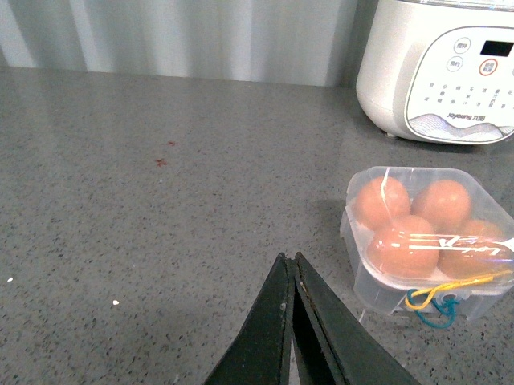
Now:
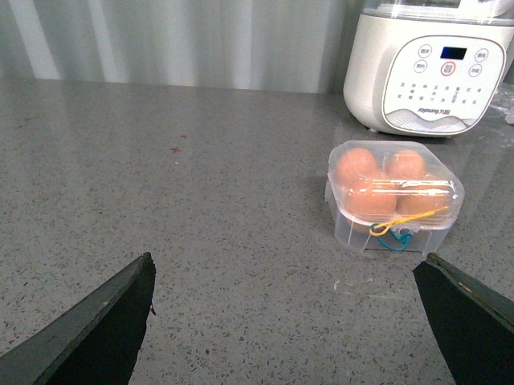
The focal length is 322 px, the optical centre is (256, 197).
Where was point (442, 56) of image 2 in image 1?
[482, 52]
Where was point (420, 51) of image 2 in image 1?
[456, 46]
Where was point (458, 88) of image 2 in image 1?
[497, 91]
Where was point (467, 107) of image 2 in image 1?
[506, 112]
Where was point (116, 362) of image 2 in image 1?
on the gripper
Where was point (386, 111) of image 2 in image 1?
[410, 115]
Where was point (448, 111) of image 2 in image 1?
[483, 118]
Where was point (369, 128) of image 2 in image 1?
[385, 132]
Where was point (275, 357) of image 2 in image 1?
out of view
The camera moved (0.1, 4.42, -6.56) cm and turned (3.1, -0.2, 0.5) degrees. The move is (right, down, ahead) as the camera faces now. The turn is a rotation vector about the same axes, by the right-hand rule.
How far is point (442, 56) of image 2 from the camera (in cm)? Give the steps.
Match in image 1: (482, 52)
Lens distortion: small
Corrected for the turn = (482, 52) rotated by (-3.1, 0.2, -0.5) degrees = (477, 70)
Parallax in x = 477 - 442 = 35 px
Pixels from centre = 477 - 256 = 221 px
Depth = (focal length * move right - pixels from centre * move ahead) / parallax = (322 * 0.1 - 221 * (-6.56)) / 35 = (32.2 - (-1449.76)) / 35 = 1481.96 / 35 = 42.3 cm
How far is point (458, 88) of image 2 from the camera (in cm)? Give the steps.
Match in image 1: (497, 91)
Lens distortion: small
Corrected for the turn = (497, 91) rotated by (-3.1, 0.2, -0.5) degrees = (494, 108)
Parallax in x = 494 - 458 = 36 px
Pixels from centre = 494 - 256 = 238 px
Depth = (focal length * move right - pixels from centre * move ahead) / parallax = (322 * 0.1 - 238 * (-6.56)) / 36 = (32.2 - (-1561.28)) / 36 = 1593.48 / 36 = 44.3 cm
